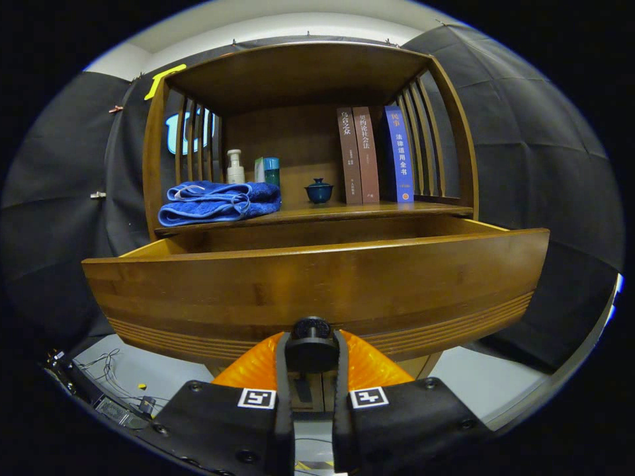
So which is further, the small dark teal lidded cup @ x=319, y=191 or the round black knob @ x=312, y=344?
small dark teal lidded cup
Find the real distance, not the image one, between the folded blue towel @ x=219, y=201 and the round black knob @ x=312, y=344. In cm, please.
25.7
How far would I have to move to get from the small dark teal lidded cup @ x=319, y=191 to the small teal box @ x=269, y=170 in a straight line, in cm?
13.1
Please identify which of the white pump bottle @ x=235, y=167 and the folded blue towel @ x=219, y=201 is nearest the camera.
folded blue towel
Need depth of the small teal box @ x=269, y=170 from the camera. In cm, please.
47.8
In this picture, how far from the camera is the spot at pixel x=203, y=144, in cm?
43.5
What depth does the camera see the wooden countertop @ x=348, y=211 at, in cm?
28.7
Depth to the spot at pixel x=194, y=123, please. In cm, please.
37.6
